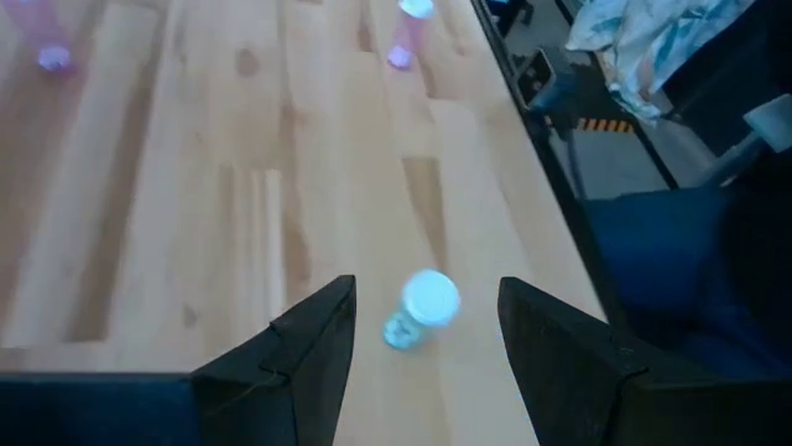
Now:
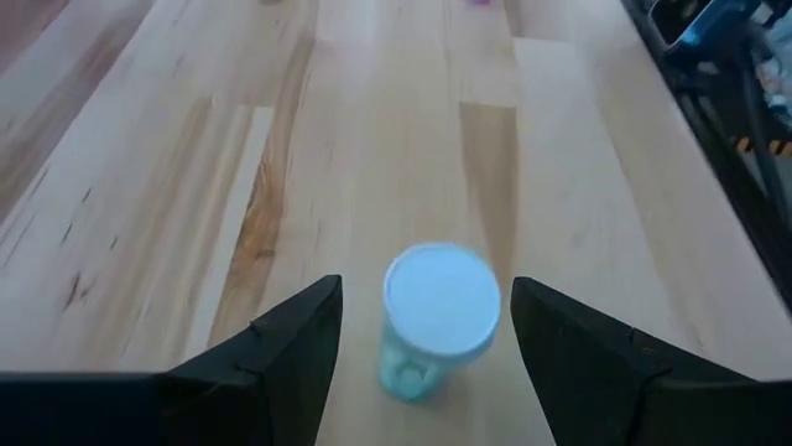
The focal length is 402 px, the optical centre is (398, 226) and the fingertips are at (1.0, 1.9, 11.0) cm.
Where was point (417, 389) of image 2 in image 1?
[410, 342]
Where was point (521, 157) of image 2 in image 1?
[445, 196]
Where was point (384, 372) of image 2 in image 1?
[387, 334]
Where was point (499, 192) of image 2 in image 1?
[435, 222]
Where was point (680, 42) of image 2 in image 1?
[533, 105]
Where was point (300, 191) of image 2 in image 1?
[313, 232]
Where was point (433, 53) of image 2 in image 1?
[378, 116]
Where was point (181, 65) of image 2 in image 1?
[200, 140]
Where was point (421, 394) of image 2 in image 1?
[411, 345]
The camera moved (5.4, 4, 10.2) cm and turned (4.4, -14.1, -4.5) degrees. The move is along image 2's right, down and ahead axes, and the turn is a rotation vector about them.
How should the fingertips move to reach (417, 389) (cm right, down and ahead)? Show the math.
In image 1: (410, 342)
Lens distortion: small
Without the rotation = (410, 342) rotated by (-4.4, 14.1, 4.5) degrees = (502, 386)
Disparity in x = 502 - 417 = 85 px
Pixels from centre = 502 - 398 = 104 px
Depth = (focal length * move right - pixels from centre * move ahead) / disparity = (402 * 5.4 - 104 * 10.2) / 85 = (2170.8 - 1060.8) / 85 = 1110 / 85 = 13.1 cm
Right of the camera = (x - centre x) * depth / focal length = (417 - 398) * 13.1 / 402 = 0.6 cm
Down from the camera = (y - centre y) * depth / focal length = (389 - 226) * 13.1 / 402 = 5.3 cm
Offset = (right, down, depth) - fingertips = (0.6, 5.3, 13.1) - (1.0, 1.9, 11.0) = (-0.4, 3.4, 2.1) cm
If I closed now, would that point be between the fingertips? no
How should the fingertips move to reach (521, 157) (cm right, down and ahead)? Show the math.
In image 1: (445, 196)
Lens distortion: small
Without the rotation = (445, 196) rotated by (-4.4, 14.1, 4.5) degrees = (551, 234)
Disparity in y = 234 - 157 = 77 px
Pixels from centre = 234 - 226 = 8 px
Depth = (focal length * move down - pixels from centre * move ahead) / disparity = (402 * 4 - 8 * 10.2) / 77 = (1608 - 81.6) / 77 = 1526.4 / 77 = 19.8 cm
Right of the camera = (x - centre x) * depth / focal length = (521 - 398) * 19.8 / 402 = 6.1 cm
Down from the camera = (y - centre y) * depth / focal length = (157 - 226) * 19.8 / 402 = -3.4 cm
Offset = (right, down, depth) - fingertips = (6.1, -3.4, 19.8) - (1.0, 1.9, 11.0) = (5.1, -5.3, 8.8) cm
If I closed now, would that point be between the fingertips? no
